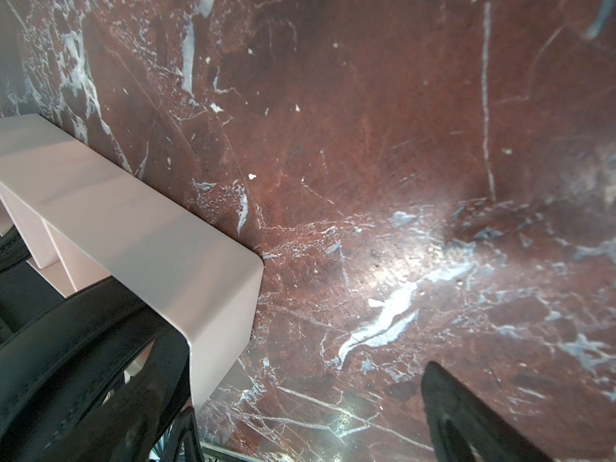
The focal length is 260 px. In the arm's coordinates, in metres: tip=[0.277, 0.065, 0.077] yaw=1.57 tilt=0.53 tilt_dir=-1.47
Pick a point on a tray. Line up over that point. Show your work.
Tray: at (107, 216)
Spot straight below the gripper: (354, 266)
Offset right in the image: about -0.162 m
Offset up in the image: about 0.008 m
Image right, in the arm's axes = (cos(yaw), sin(yaw)) = (cos(1.57), sin(1.57)) = (0.001, 1.000)
Image up, in the arm's axes = (-sin(yaw), cos(yaw)) = (-1.000, 0.001)
Move = offset right * image right + offset up * image up = -0.162 * (0.001, 1.000) + 0.008 * (-1.000, 0.001) = (-0.008, -0.162) m
New position = tip + move = (0.277, 0.065) + (-0.008, -0.162) = (0.269, -0.097) m
Distance to move = sqrt((-0.008)^2 + (-0.162)^2) = 0.162 m
Already lined up (within 0.02 m)? 0.162 >= 0.02, so no
